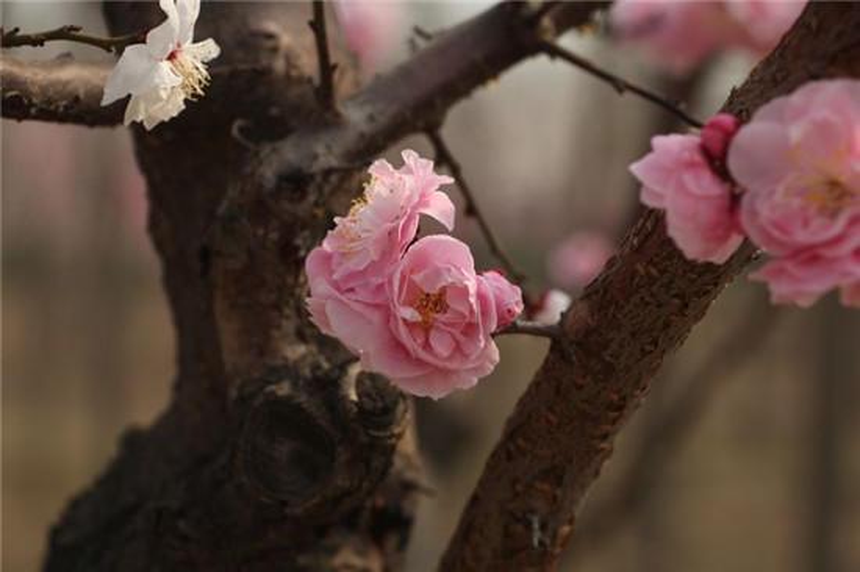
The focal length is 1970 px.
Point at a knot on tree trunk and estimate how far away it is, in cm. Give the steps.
Pixel: (316, 439)
Edges: (233, 464), (407, 411)
Size in pixels = √((407 − 233)² + (464 − 411)²) = 182 px
Physical size ≈ 4.4 cm
Depth = focal length × physical size ÷ size in pixels = 1970 × 4.4 ÷ 182 = 47.6 cm
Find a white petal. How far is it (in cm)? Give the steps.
Pixel: (155, 107)
Edges: (125, 116), (183, 97)
Size in pixels = √((183 − 125)² + (116 − 97)²) = 61 px
Physical size ≈ 1.2 cm
Depth = focal length × physical size ÷ size in pixels = 1970 × 1.2 ÷ 61 = 38.8 cm
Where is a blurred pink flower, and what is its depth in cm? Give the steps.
Pixel: (690, 197)
Edges: (654, 138), (724, 261)
Size in pixels = √((724 − 654)² + (261 − 138)²) = 142 px
Physical size ≈ 2.6 cm
Depth = focal length × physical size ÷ size in pixels = 1970 × 2.6 ÷ 142 = 36.1 cm
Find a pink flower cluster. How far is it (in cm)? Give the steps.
Pixel: (408, 285)
Edges: (371, 166), (462, 388)
Size in pixels = √((462 − 371)² + (388 − 166)²) = 240 px
Physical size ≈ 4.7 cm
Depth = focal length × physical size ÷ size in pixels = 1970 × 4.7 ÷ 240 = 38.6 cm
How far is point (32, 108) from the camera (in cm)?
44.5
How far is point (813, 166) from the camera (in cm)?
34.7
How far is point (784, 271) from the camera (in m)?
0.350
